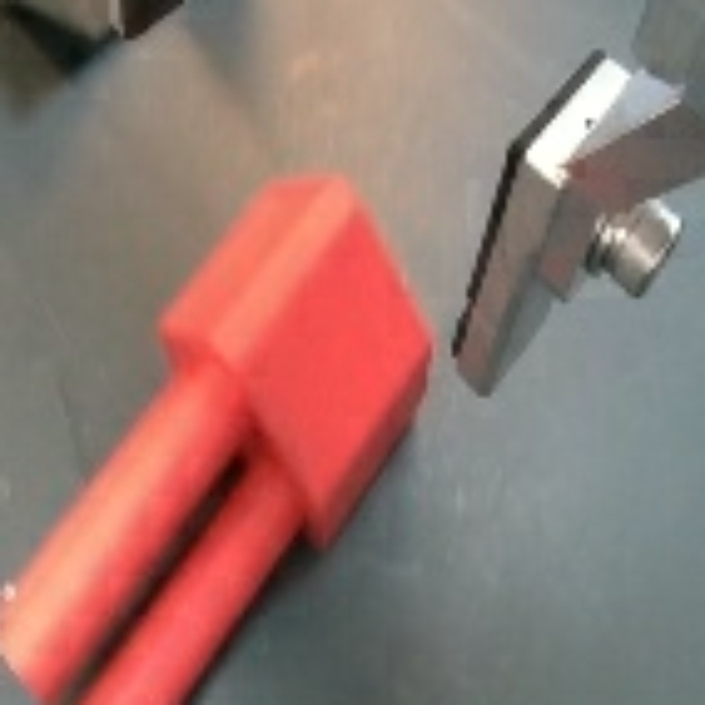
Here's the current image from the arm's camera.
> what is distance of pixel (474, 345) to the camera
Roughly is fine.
about 14cm
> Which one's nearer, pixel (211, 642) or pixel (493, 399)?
pixel (211, 642)
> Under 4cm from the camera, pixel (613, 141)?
no
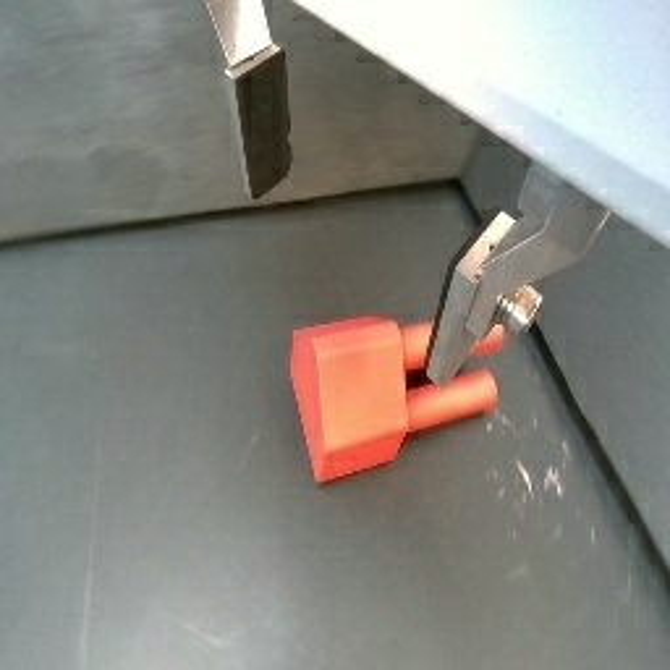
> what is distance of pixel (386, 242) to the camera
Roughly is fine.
about 29cm
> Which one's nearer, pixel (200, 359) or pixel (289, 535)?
pixel (289, 535)
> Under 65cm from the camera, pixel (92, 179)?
yes
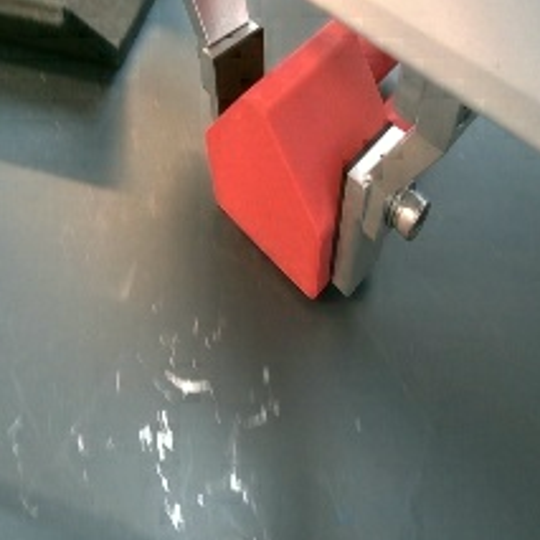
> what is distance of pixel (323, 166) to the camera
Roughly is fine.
about 12cm
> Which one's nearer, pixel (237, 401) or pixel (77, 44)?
pixel (237, 401)
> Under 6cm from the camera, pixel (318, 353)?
no
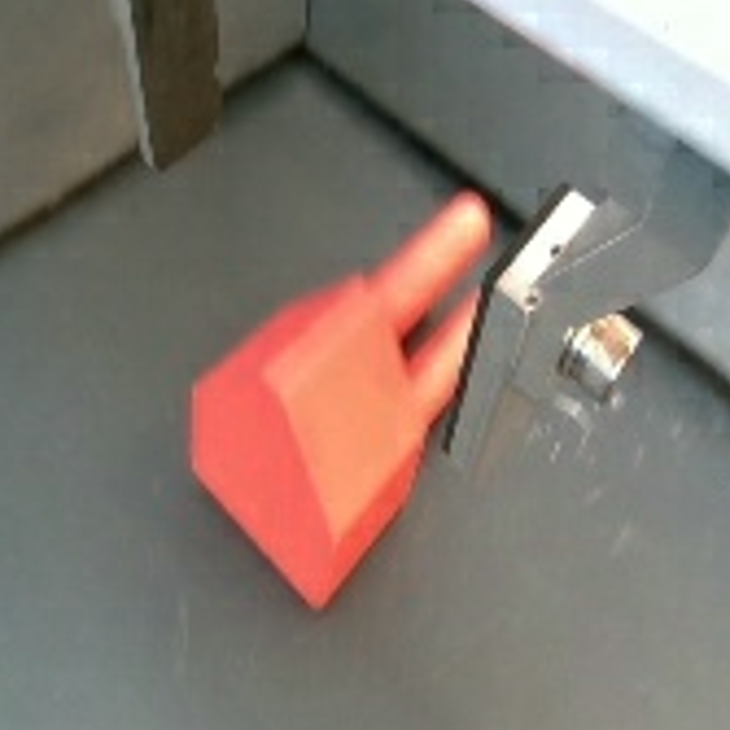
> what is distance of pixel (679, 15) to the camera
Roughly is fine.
about 7cm
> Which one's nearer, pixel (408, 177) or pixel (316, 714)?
pixel (316, 714)
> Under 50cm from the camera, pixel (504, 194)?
yes
